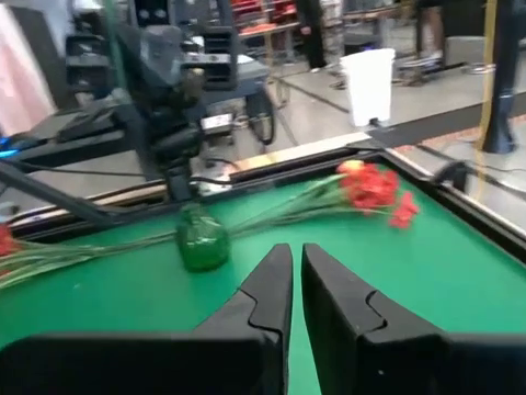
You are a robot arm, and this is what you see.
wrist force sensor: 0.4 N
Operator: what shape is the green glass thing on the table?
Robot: rounded, with a narrower neck
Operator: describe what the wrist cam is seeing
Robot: A dark two-fingered gripper over a green tabletop with a green glass vase and long-stemmed red flowers, with another robot arm and a blurry workshop behind.
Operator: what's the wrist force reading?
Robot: 0.4 N
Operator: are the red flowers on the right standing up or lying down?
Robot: They're lying down on the table.
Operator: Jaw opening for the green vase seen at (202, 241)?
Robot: Maybe 6.7 cm.
